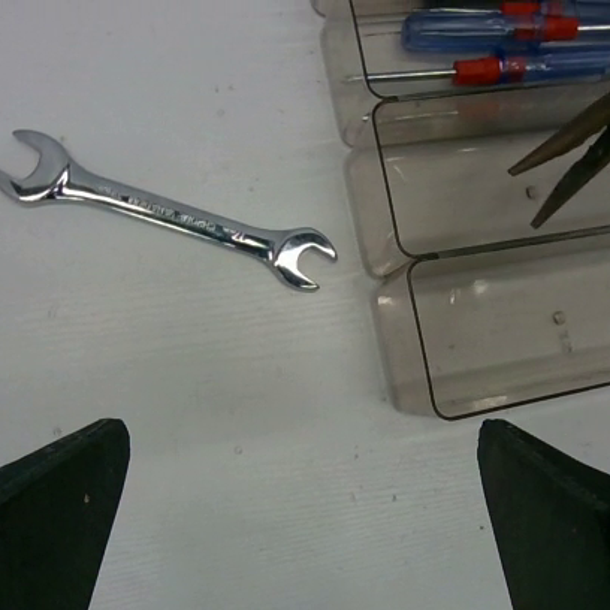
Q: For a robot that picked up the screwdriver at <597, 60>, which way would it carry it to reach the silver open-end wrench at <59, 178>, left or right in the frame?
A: Left
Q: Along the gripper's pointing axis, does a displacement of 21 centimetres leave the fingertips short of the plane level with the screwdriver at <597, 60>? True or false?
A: True
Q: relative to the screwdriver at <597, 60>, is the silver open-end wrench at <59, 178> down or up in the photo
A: Down
